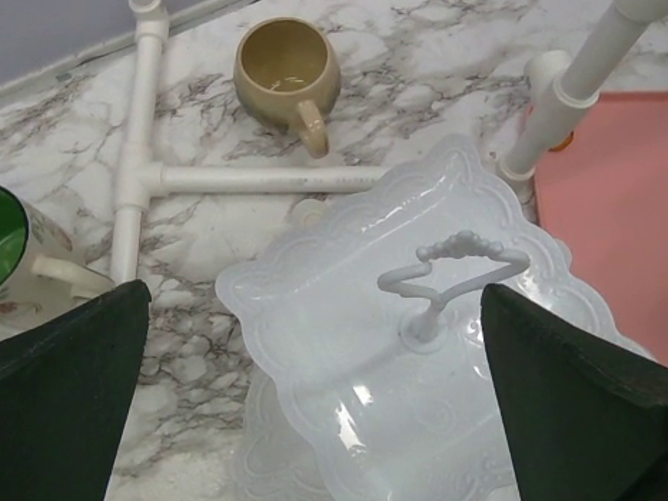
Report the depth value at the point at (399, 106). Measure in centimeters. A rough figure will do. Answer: About 59 cm from the camera.
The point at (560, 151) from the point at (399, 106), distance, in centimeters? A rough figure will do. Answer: I get 17 cm.
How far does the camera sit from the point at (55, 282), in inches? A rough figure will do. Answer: Roughly 18 in.
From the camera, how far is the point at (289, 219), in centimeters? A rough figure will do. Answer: I'd estimate 55 cm.
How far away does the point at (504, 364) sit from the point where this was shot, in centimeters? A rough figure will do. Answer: Close to 13 cm.
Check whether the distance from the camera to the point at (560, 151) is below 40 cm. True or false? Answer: false
